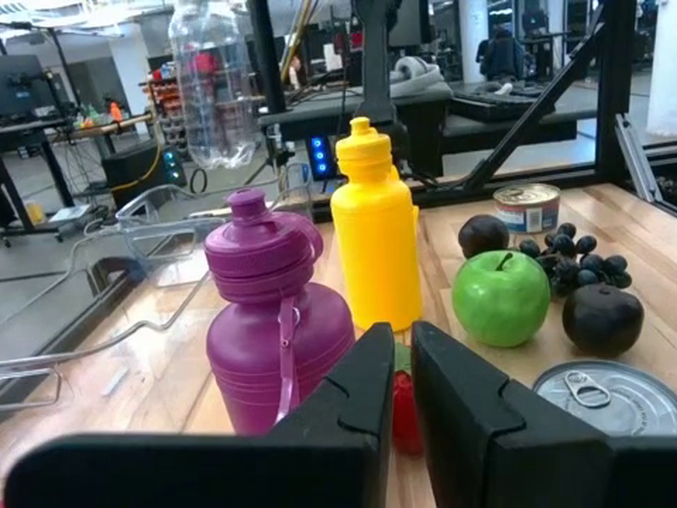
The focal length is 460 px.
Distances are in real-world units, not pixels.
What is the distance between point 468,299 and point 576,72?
0.496 metres

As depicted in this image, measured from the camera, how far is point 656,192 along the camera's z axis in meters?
0.629

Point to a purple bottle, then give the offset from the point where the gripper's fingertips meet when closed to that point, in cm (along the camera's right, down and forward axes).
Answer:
(275, 318), offset (-4.3, 0.8, 9.2)

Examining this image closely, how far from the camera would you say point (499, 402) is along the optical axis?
0.215 ft

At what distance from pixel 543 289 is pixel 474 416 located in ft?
1.079

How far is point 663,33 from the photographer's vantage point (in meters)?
3.462

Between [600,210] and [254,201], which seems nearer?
[254,201]

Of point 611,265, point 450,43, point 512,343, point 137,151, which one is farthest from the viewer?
point 137,151

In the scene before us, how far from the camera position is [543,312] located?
36.3 cm

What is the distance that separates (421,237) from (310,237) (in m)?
0.461

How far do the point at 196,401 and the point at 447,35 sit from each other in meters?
4.564

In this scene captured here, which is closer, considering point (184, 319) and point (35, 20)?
point (184, 319)

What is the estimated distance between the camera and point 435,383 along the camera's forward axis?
0.082m

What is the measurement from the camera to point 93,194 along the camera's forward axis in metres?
5.055

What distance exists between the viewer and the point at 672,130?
3628mm

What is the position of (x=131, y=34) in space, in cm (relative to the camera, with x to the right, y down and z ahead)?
(-211.7, -225.2, 477.7)

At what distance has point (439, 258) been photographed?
570mm

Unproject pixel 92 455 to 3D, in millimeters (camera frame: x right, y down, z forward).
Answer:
(-19, 15, 36)

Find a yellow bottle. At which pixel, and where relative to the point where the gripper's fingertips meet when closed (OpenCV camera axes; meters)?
[375,225], offset (0.017, -0.045, 0.280)
